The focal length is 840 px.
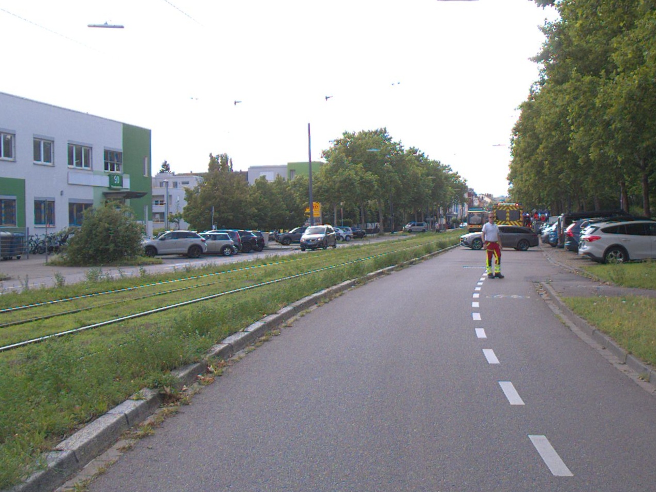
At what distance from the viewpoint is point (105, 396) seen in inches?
261

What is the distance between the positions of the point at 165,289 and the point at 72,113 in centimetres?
4055

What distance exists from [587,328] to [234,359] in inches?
202

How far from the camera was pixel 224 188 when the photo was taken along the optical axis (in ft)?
249

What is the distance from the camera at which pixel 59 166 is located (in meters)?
56.3

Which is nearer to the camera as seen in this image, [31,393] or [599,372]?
[31,393]

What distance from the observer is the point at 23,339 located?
11.9m

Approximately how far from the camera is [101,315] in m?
15.1

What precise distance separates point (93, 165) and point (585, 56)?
123 feet

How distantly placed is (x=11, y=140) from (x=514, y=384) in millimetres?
49008

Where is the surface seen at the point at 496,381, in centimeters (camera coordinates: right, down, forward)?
(161, 123, 796)

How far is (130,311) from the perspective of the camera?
1555 cm

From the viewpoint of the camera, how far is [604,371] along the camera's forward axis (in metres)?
8.36

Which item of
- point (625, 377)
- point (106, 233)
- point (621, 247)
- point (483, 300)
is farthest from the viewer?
point (106, 233)

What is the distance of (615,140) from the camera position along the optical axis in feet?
91.3

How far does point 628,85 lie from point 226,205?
54163mm

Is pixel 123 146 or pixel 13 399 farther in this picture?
pixel 123 146

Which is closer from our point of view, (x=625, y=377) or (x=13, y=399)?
(x=13, y=399)

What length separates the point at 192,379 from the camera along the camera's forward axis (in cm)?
792

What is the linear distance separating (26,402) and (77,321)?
7746 millimetres

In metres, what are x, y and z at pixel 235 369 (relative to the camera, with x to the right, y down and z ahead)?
(-0.96, 1.22, 8.73)

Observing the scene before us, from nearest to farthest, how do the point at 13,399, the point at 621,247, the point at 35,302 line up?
the point at 13,399 → the point at 35,302 → the point at 621,247

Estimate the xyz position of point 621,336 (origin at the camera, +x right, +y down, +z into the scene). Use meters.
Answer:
(3.48, 1.02, 9.78)
